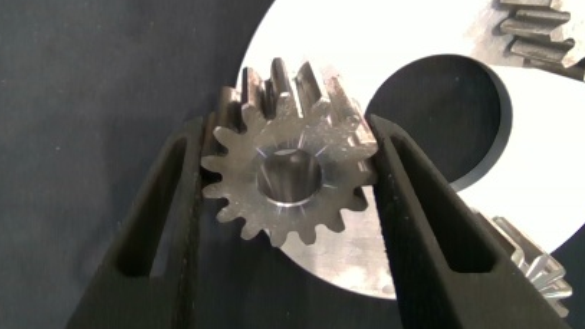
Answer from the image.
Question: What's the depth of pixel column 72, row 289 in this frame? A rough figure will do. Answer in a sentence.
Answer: The estimated depth of pixel column 72, row 289 from the camera is 18 cm.

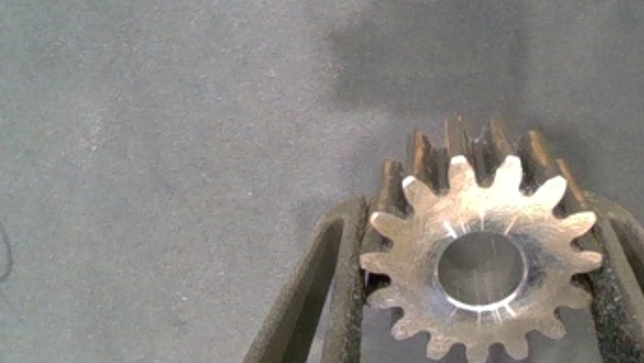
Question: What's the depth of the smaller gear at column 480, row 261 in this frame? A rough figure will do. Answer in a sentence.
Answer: The estimated depth of the smaller gear at column 480, row 261 from the camera is 10 cm.

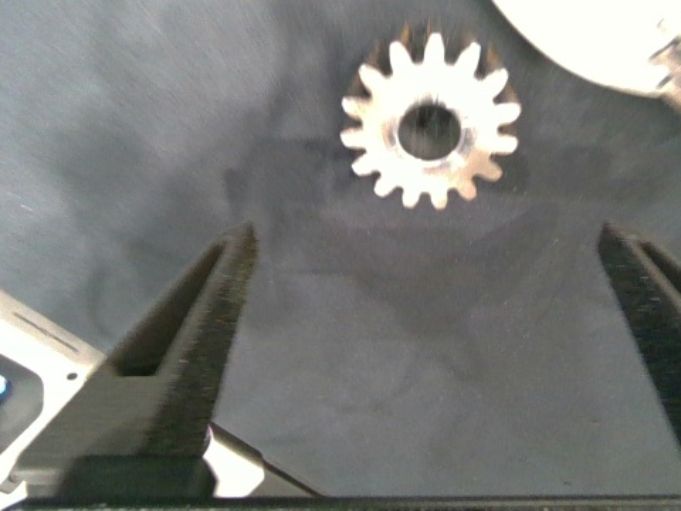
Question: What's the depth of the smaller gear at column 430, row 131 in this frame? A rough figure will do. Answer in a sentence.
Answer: The estimated depth of the smaller gear at column 430, row 131 from the camera is 13 cm.

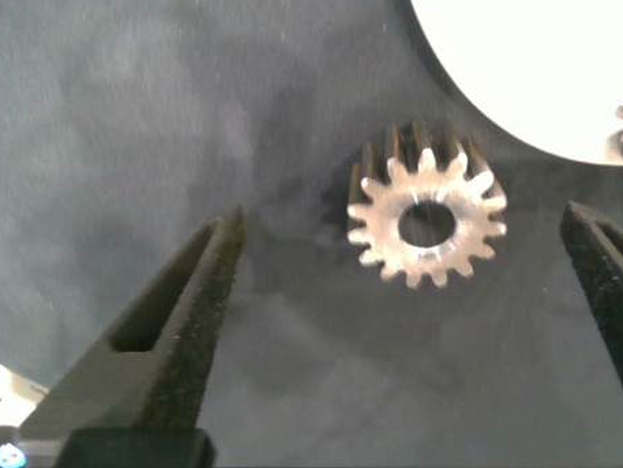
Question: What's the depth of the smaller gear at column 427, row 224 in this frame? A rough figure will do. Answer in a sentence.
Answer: The estimated depth of the smaller gear at column 427, row 224 from the camera is 14 cm.

